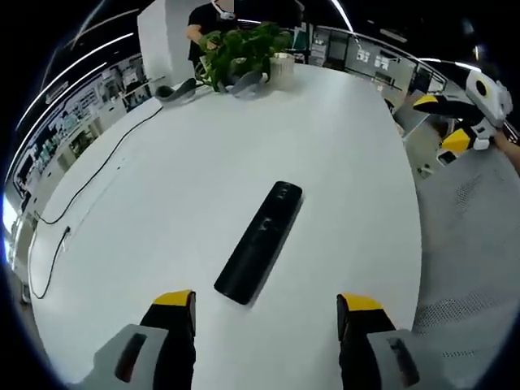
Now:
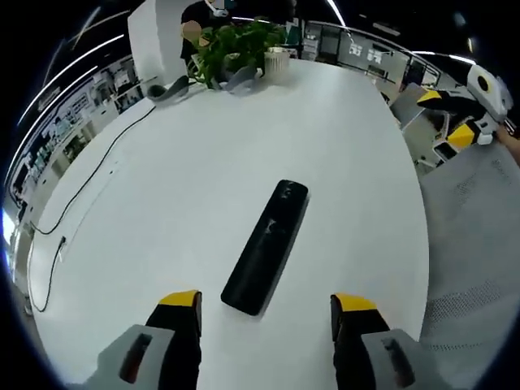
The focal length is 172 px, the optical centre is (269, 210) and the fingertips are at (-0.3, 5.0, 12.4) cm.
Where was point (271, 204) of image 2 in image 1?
[267, 203]
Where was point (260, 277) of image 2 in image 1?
[252, 270]
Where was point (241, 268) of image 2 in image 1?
[234, 262]
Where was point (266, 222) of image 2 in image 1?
[261, 220]
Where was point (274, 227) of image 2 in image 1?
[268, 224]
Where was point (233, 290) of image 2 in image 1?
[226, 281]
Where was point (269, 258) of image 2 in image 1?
[262, 253]
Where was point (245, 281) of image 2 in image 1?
[238, 274]
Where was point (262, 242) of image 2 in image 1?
[255, 239]
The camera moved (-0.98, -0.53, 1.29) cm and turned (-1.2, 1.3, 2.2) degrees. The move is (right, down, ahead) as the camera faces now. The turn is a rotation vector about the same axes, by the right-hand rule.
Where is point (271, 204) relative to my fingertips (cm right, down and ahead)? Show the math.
Match in image 1: (267, 203)
Lens distortion: small
Without the rotation = (267, 203) rotated by (1.2, -1.3, -2.2) degrees = (263, 200)
Shift in x = 263 - 271 = -8 px, too small to triangulate
Depth: about 18.6 cm
Right of the camera = (x - centre x) * depth / focal length = (271 - 269) * 18.6 / 172 = 0.2 cm
Down from the camera = (y - centre y) * depth / focal length = (204 - 210) * 18.6 / 172 = -0.6 cm
From the fingertips = (right, down, depth) - fingertips = (0.2, -0.6, 18.6) - (-0.3, 5.0, 12.4) = (0.5, -5.6, 6.2) cm
Between the fingers? no
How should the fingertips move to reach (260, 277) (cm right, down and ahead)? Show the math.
Match in image 1: (252, 270)
Lens distortion: small
Without the rotation = (252, 270) rotated by (1.2, -1.3, -2.2) degrees = (250, 267)
Shift in x = 250 - 260 = -10 px
Pixels from centre = 250 - 269 = -19 px
Depth = (focal length * move right - pixels from centre * move ahead) / shift = (172 * (-0.98) - (-19) * 1.29) / (-10) = (-168.56 - (-24.51)) / (-10) = -144.05 / (-10) = 14.4 cm
Right of the camera: about -0.8 cm
Down from the camera: about 5.9 cm
From the fingertips = (right, down, depth) - fingertips = (-0.8, 5.9, 14.4) - (-0.3, 5.0, 12.4) = (-0.5, 0.9, 2.0) cm
Between the fingers? no
